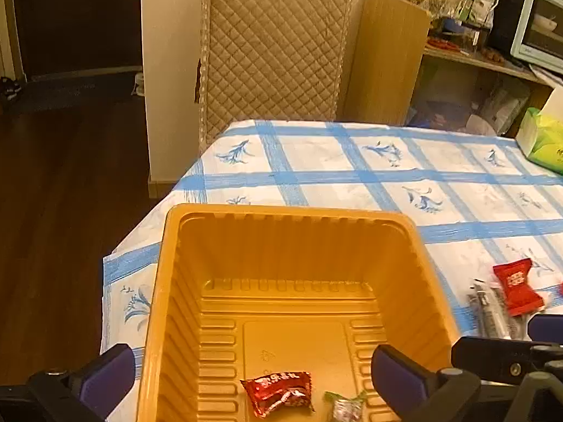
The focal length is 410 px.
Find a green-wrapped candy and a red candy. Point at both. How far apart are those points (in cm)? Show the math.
Green-wrapped candy: pixel (340, 416), depth: about 26.4 cm
Red candy: pixel (279, 391), depth: about 27.6 cm
Difference in the image plane: about 4.5 cm
Depth difference = 27.6 - 26.4 = 1.2 cm
Total distance = sqrt(difference in the image plane^2 + depth difference^2) = sqrt(4.5^2 + 1.2^2) = 4.7 cm
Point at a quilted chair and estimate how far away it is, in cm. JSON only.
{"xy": [272, 48], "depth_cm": 106.8}
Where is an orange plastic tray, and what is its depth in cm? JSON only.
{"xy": [285, 216], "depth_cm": 33.9}
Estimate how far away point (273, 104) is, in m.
1.18
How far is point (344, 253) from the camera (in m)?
0.36
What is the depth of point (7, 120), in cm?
211.7
